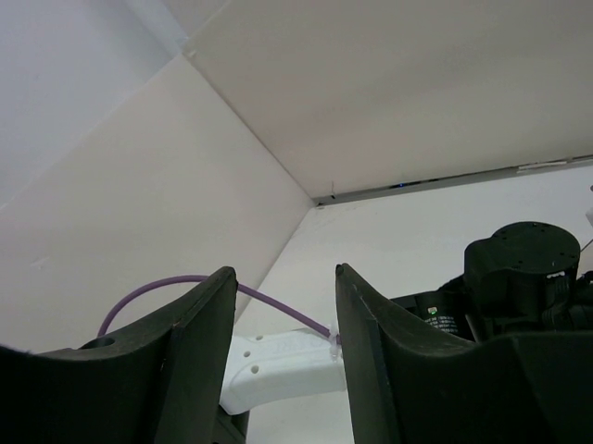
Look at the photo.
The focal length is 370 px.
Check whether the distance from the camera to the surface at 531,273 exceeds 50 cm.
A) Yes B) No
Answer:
B)
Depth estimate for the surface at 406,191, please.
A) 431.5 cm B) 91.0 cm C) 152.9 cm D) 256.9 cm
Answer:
B)
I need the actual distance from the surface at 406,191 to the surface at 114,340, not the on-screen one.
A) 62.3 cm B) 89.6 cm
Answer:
B)
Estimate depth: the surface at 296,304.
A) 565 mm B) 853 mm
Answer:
B)
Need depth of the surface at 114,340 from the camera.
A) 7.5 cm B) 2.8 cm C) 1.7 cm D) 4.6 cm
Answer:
A)
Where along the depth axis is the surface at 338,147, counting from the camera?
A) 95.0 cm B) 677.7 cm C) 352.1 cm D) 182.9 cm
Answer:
A)
